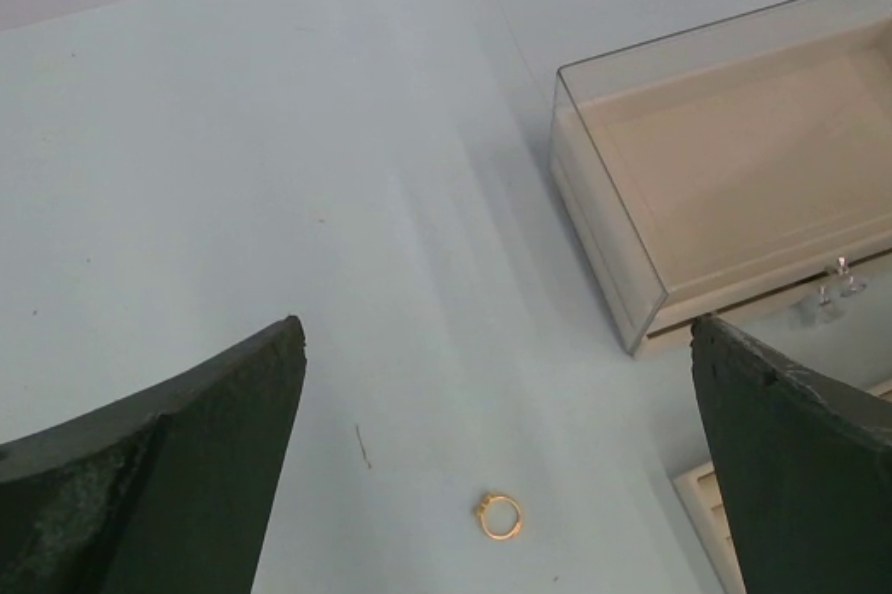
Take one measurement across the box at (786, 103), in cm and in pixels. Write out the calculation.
True span ≈ 14.7 cm
Edges: (753, 13), (844, 258)
Span in the image = √((844 − 753)² + (258 − 13)²) = 261 px
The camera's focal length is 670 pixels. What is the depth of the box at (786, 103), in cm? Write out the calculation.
Distance = focal length × true span / span in the image = 670 × 14.7 / 261 = 37.7 cm
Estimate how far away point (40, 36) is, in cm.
49.0
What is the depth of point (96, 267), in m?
0.414
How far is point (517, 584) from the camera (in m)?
0.340
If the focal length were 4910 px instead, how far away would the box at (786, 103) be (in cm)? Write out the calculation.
Distance = focal length × true span / span in the image = 4910 × 14.7 / 261 = 276.5 cm
